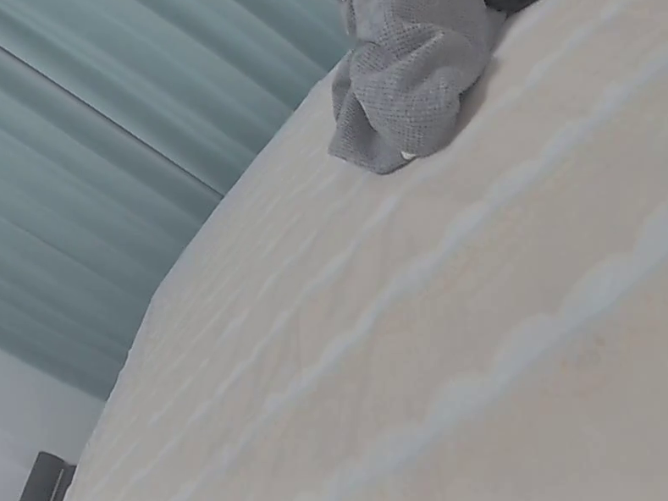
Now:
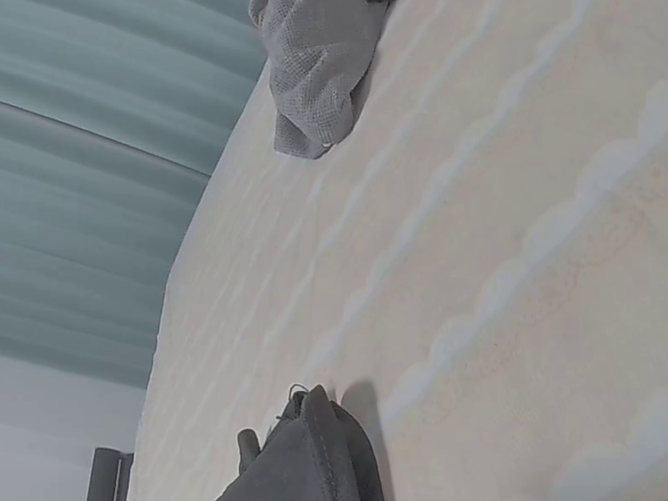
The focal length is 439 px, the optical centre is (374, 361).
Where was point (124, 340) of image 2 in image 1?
[95, 346]
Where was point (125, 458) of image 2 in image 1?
[67, 469]
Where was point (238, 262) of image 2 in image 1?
[243, 289]
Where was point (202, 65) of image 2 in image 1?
[244, 82]
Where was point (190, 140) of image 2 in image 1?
[213, 155]
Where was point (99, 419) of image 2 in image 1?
[51, 422]
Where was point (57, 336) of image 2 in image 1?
[29, 325]
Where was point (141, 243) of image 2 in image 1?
[137, 250]
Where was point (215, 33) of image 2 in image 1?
[265, 52]
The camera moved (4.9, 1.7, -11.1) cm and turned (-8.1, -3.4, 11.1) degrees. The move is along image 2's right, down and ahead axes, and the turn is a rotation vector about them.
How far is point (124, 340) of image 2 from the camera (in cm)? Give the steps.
In image 1: (95, 346)
Lens distortion: too large to triangulate
Depth ≈ 228.8 cm
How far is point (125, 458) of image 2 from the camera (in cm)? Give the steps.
In image 1: (67, 469)
Lens distortion: too large to triangulate
Depth ≈ 238.7 cm
